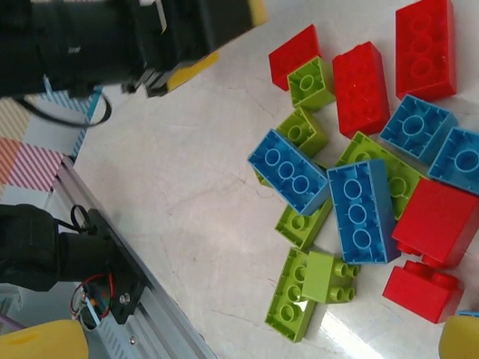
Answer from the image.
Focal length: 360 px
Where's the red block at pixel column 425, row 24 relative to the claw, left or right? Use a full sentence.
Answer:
Relative to the gripper, the red block at pixel column 425, row 24 is on the right.
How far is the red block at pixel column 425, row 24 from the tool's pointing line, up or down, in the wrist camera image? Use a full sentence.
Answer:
From the hand camera's perspective, the red block at pixel column 425, row 24 is offset from the gripper centerline by 7.5 cm up.
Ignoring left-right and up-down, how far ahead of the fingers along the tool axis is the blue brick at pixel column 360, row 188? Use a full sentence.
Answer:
Along where the gripper points, the separation between its tips and the blue brick at pixel column 360, row 188 is 13.3 cm.
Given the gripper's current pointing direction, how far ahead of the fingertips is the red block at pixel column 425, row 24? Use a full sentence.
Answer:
The forward offset of the red block at pixel column 425, row 24 from the gripper's fingertips along the gripper's pointing direction is 18.7 cm.
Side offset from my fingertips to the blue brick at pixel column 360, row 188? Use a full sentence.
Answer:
To line the gripper up with the blue brick at pixel column 360, row 188, it needs to move 6.2 cm to the right.
